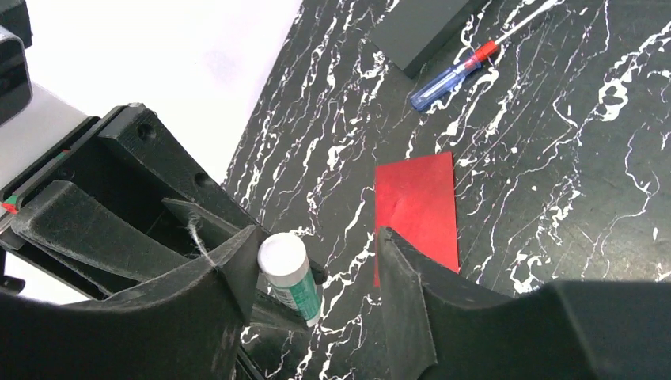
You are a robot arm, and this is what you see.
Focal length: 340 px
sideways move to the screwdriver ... 15.9 centimetres right
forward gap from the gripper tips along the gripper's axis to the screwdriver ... 30.6 centimetres
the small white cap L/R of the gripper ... Left
